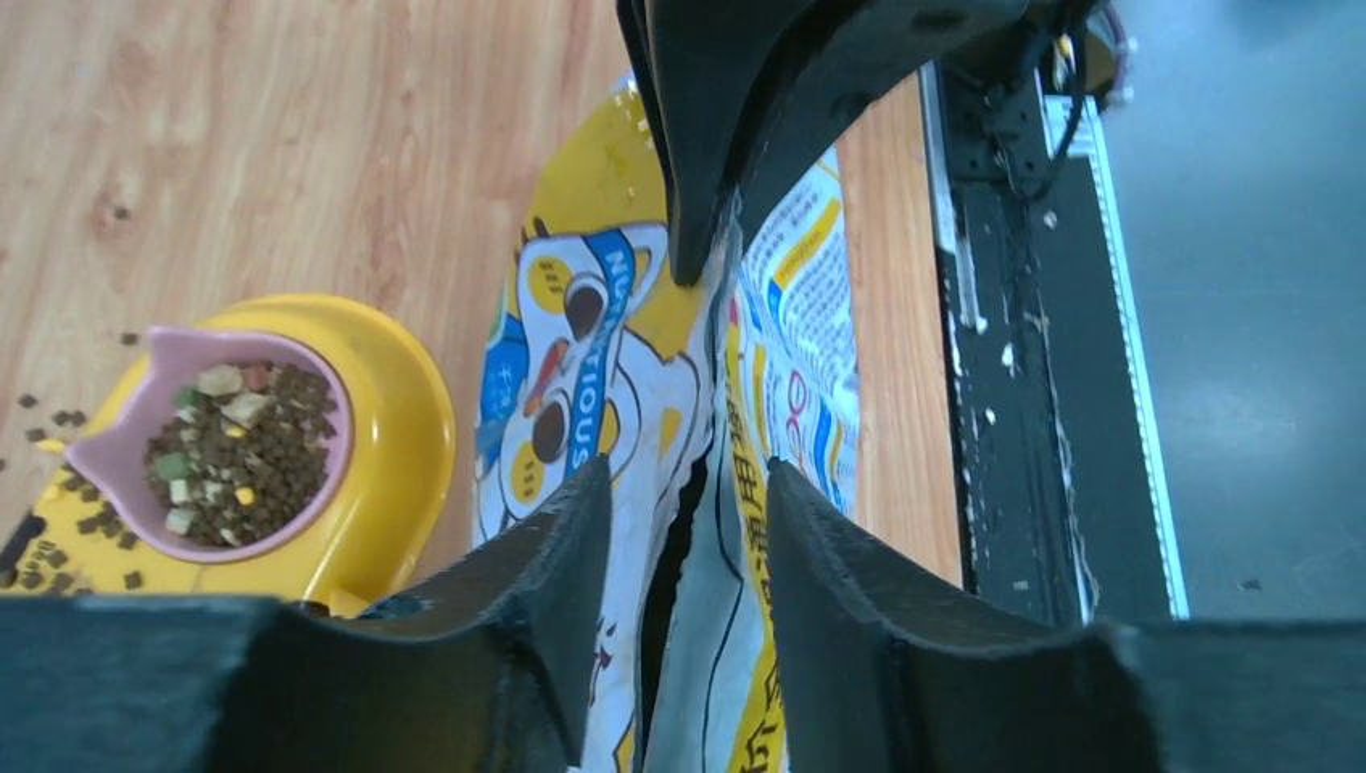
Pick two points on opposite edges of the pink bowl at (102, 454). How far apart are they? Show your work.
Physical size ≈ 12.7 cm
Opposite edges: (150, 543), (292, 340)
Apparent size = √((292 − 150)² + (543 − 340)²) = 248 px
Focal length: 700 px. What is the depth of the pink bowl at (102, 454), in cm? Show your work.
Depth = focal length × physical size / apparent size = 700 × 12.7 / 248 = 35.8 cm
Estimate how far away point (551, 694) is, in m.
0.08
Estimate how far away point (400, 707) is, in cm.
4.7
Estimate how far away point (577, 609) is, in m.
0.10
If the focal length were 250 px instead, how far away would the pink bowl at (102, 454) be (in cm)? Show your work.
Depth = focal length × physical size / apparent size = 250 × 12.7 / 248 = 12.8 cm
